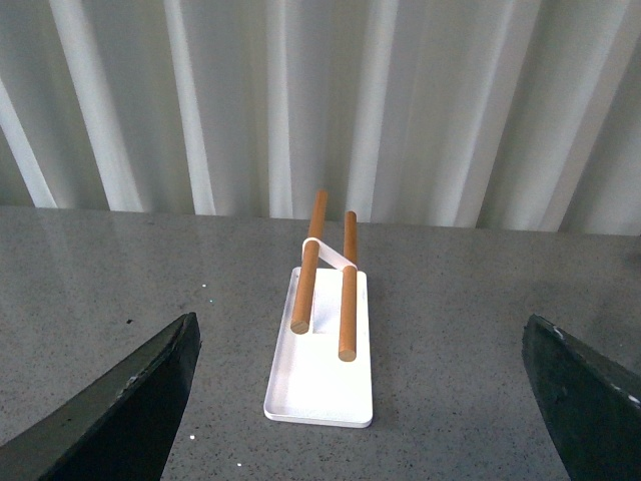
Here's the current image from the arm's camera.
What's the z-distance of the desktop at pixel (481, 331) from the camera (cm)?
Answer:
50.2 centimetres
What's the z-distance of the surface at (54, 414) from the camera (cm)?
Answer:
6.5 centimetres
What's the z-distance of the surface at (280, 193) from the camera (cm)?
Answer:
72.1 centimetres
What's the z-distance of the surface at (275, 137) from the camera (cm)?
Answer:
65.8 centimetres
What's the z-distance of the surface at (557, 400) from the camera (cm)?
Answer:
8.7 centimetres
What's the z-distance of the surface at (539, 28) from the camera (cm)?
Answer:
57.2 centimetres
